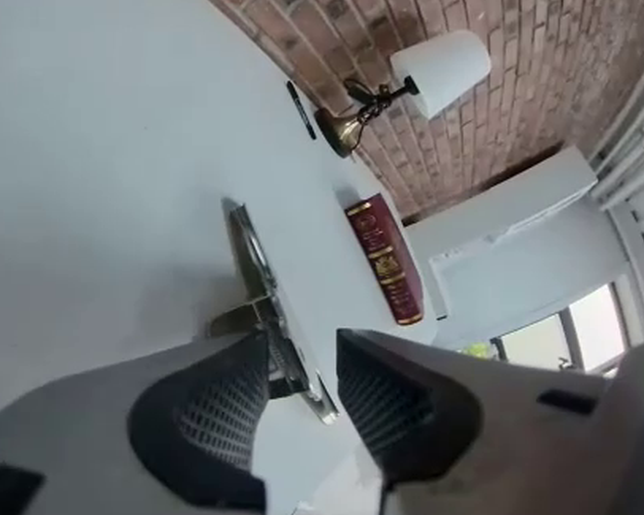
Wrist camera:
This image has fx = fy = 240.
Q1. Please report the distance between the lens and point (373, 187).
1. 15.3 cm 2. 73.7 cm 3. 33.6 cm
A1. 2.

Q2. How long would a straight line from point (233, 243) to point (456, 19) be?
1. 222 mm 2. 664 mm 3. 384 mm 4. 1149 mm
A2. 2.

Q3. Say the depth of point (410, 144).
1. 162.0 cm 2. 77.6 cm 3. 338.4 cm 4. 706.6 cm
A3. 2.

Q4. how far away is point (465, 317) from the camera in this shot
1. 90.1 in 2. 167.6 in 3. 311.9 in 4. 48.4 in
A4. 1.

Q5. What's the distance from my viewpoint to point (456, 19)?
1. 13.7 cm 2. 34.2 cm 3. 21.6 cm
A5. 2.

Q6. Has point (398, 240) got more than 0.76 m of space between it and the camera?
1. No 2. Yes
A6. 1.

